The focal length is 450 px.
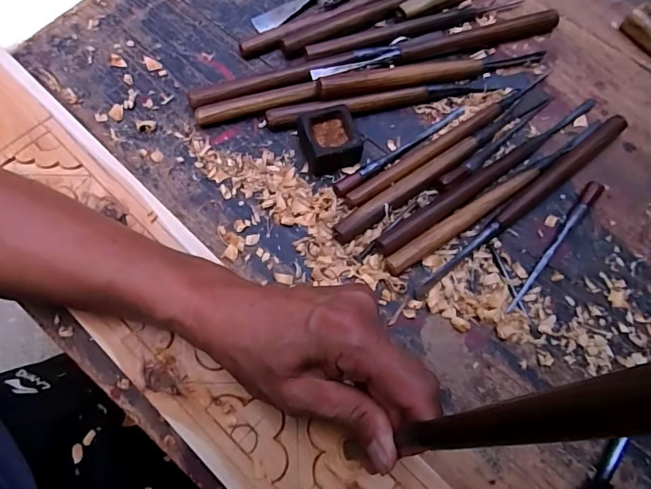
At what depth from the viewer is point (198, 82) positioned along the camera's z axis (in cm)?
42.4

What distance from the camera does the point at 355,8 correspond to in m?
0.446

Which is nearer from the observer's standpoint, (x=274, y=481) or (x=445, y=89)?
(x=274, y=481)

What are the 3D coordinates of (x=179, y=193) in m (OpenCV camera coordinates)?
(-0.124, -0.043, 0.383)

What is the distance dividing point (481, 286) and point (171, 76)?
337 mm

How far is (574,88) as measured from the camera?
17.15 inches

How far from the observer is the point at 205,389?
0.302m

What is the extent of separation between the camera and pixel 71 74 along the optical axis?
16.64 inches

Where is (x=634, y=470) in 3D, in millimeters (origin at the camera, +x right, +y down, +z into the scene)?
(221, 161, 323)

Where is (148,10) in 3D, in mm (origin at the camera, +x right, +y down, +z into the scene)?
(-178, -235, 453)

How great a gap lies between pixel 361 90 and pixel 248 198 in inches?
5.53

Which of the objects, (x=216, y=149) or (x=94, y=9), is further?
(x=94, y=9)

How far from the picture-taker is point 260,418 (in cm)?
29.5

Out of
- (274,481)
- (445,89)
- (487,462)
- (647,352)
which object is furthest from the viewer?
(445,89)

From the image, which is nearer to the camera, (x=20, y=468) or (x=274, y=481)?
(x=274, y=481)

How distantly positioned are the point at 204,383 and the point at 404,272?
0.563ft

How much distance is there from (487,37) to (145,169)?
345 millimetres

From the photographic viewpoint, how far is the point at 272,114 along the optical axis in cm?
39.7

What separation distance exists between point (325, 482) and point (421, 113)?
1.044ft

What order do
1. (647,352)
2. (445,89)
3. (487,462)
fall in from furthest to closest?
(445,89)
(647,352)
(487,462)

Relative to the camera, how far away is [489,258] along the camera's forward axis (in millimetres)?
371

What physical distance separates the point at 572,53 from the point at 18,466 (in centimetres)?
62.5

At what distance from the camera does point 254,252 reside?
14.38 inches
